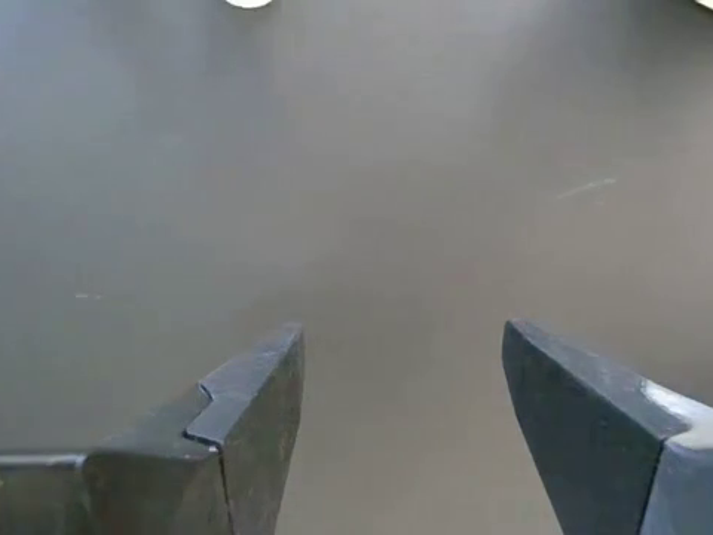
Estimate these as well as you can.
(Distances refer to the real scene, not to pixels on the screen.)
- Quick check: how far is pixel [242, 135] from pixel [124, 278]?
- 8.8 cm
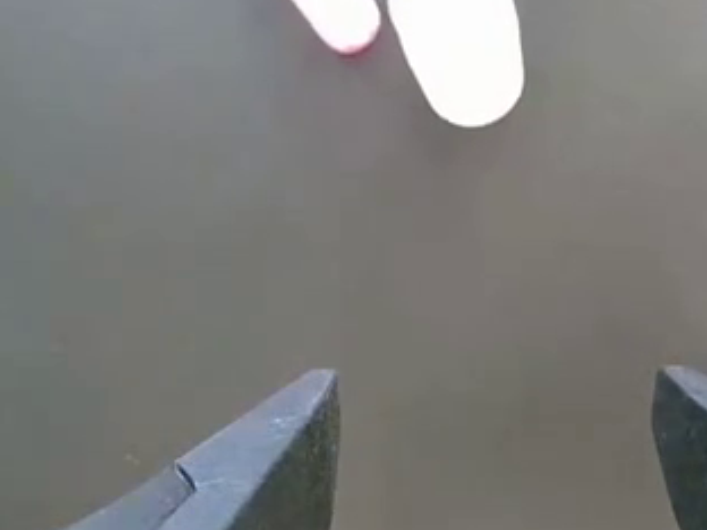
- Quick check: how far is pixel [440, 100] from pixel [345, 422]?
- 10.8 cm
